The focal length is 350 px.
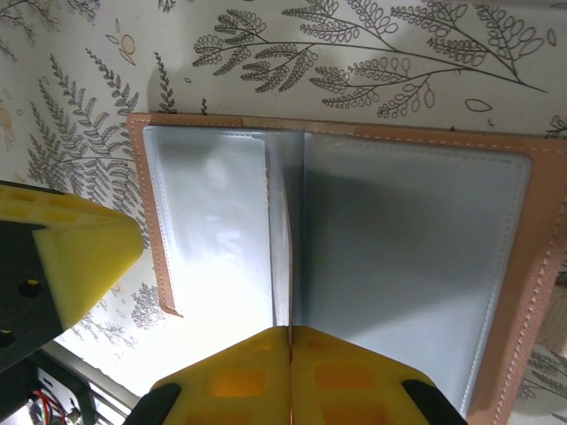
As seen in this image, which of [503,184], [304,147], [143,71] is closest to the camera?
[503,184]

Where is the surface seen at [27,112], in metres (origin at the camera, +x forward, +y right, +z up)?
(0.195, -0.147, 0.057)

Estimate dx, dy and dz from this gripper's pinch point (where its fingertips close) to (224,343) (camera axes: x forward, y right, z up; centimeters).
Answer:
(8.8, -3.4, -3.4)

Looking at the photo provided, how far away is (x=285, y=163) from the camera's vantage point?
117 mm

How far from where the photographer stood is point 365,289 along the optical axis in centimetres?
12.1

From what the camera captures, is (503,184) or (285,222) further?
(285,222)

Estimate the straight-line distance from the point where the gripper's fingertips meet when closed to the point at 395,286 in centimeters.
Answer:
4.3

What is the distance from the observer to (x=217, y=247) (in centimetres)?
14.7

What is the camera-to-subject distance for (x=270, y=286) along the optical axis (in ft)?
0.459

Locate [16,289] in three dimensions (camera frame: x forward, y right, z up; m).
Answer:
(0.102, -0.080, -0.023)

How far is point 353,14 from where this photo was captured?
0.098 meters

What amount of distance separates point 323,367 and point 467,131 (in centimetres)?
7.3

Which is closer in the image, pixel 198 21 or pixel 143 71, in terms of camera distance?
pixel 198 21

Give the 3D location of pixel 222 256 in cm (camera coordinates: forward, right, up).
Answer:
(14.7, -2.7, -1.9)

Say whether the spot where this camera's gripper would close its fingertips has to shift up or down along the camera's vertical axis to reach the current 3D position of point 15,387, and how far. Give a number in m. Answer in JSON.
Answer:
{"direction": "down", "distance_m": 0.130}

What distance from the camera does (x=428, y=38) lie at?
92 millimetres

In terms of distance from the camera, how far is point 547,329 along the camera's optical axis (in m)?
0.104

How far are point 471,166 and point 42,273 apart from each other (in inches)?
5.09

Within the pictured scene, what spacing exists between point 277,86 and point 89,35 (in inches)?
3.81

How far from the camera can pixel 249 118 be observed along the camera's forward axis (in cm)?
12.6

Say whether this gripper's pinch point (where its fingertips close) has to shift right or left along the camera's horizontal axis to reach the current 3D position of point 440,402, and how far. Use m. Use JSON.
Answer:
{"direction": "right", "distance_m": 0.024}

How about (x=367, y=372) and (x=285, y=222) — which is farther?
(x=285, y=222)

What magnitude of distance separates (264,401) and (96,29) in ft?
0.535

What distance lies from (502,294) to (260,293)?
3.42 inches

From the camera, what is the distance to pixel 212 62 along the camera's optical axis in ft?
0.414

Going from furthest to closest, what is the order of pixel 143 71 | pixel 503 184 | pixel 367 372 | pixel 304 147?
pixel 143 71
pixel 304 147
pixel 503 184
pixel 367 372

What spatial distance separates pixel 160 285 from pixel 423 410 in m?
0.157
